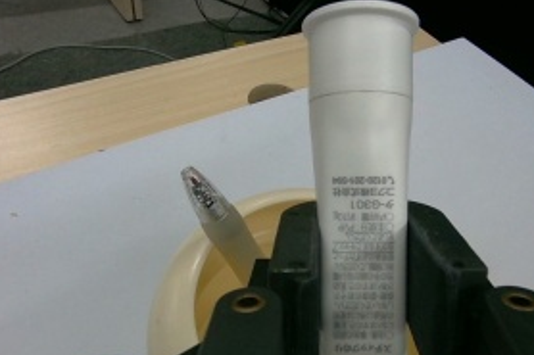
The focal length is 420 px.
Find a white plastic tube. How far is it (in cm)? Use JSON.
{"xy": [360, 29], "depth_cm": 8.6}
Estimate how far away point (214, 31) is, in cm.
155.1
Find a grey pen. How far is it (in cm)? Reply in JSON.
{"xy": [223, 225], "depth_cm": 12.0}
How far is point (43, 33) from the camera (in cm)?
134.4
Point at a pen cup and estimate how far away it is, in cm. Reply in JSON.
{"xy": [198, 279], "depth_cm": 12.3}
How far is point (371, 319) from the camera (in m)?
0.09
